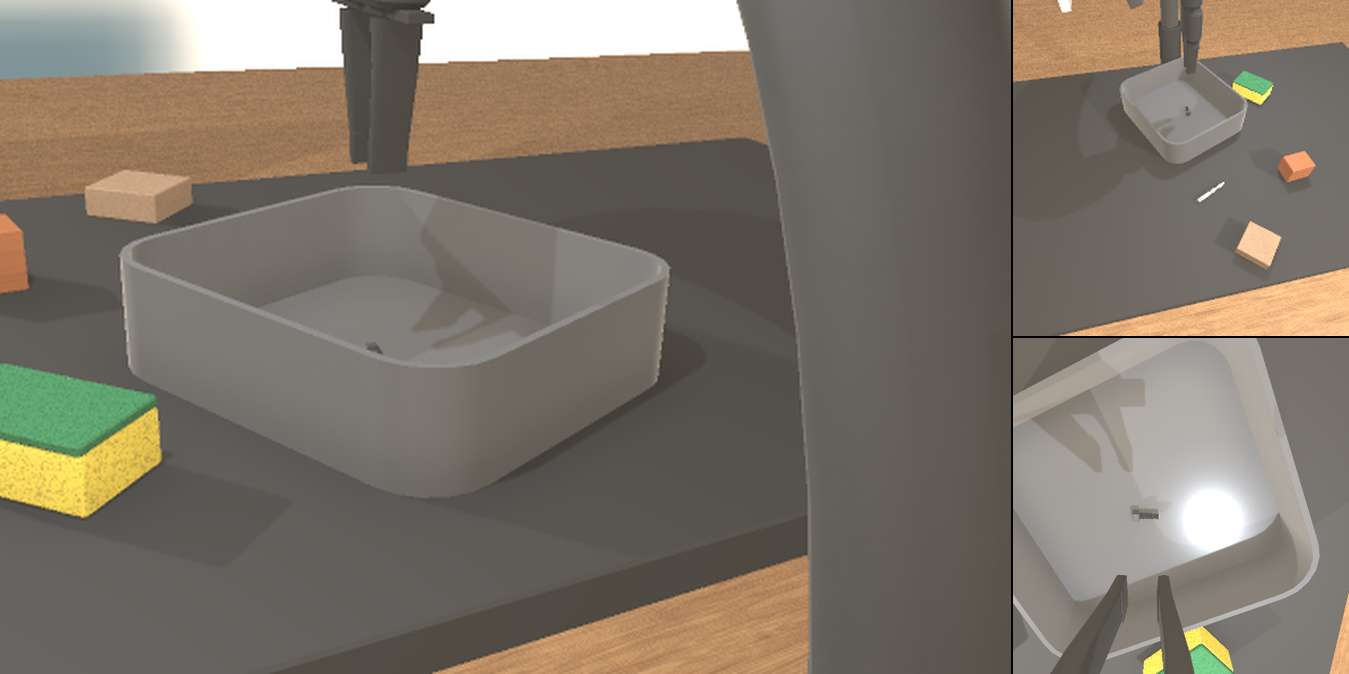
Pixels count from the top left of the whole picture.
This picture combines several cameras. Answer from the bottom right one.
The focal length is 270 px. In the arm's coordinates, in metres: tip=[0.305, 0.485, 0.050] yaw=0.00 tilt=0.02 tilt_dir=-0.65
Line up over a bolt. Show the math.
Bolt: at (1143, 515)
Going straight down, the gripper lands at: (1153, 517)
Gap right in the image ≈ -0.011 m
Gap up in the image ≈ 0.005 m
Image right, in the arm's axes = (cos(yaw), sin(yaw)) = (cos(0.00), sin(0.00)) = (1.000, 0.000)
Image up, in the arm's axes = (-sin(yaw), cos(yaw)) = (0.000, 1.000)
Move = gap right × image right + gap up × image up = -0.011 × (1.000, 0.000) + 0.005 × (0.000, 1.000) = (-0.011, 0.005) m
New position = tip + move = (0.305, 0.485) + (-0.011, 0.005) = (0.294, 0.490) m
Distance to move = √((-0.011)² + 0.005²) = 0.012 m
Lined up before moving (within 0.02 m)? 0.012 < 0.02, so yes
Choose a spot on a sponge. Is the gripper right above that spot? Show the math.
Sponge: at (1202, 655)
Going straight down, the gripper lands at: (1153, 517)
Gap right in the image ≈ 0.056 m
Gap up in the image ≈ -0.163 m
Image right, in the arm's axes = (cos(yaw), sin(yaw)) = (cos(0.00), sin(0.00)) = (1.000, 0.000)
Image up, in the arm's axes = (-sin(yaw), cos(yaw)) = (0.000, 1.000)
Move = gap right × image right + gap up × image up = 0.056 × (1.000, 0.000) + (-0.163) × (0.000, 1.000) = (0.056, -0.163) m
New position = tip + move = (0.305, 0.485) + (0.056, -0.163) = (0.361, 0.322) m
Distance to move = √(0.056² + (-0.163)²) = 0.172 m
Lined up (within 0.02 m)? 0.172 ≥ 0.02, so no
